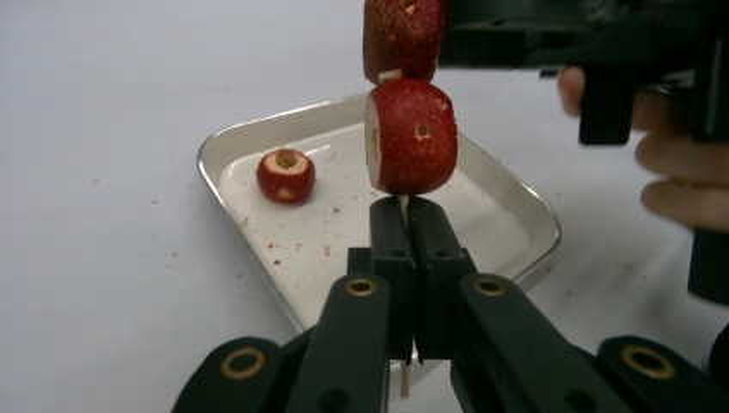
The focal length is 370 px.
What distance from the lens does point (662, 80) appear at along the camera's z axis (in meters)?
0.145

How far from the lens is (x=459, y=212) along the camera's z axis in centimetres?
21.0

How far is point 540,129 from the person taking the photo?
29.8 cm

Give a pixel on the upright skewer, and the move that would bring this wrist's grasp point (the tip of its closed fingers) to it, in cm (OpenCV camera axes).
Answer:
[404, 205], offset (0.1, -0.8, -1.7)

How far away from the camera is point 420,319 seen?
0.077m

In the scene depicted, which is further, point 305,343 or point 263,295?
point 263,295

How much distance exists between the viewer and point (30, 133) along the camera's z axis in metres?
0.199

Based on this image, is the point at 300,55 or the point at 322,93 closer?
the point at 322,93

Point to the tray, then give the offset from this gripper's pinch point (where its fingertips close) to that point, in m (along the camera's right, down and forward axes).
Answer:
(516,202), offset (0.078, -0.010, 0.101)

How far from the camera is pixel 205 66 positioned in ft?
0.897

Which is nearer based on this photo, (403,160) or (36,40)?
(403,160)

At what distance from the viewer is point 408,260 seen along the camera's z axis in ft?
0.249

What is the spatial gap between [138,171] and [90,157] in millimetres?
27

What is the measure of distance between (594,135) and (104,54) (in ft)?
1.014

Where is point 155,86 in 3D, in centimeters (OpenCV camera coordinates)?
(-13.9, -8.0, 24.7)

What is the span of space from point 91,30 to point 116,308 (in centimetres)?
24.8

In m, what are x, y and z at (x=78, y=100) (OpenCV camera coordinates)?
(-0.173, -0.064, 0.224)

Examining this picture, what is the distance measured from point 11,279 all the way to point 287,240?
0.108 meters

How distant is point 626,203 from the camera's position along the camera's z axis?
0.249m
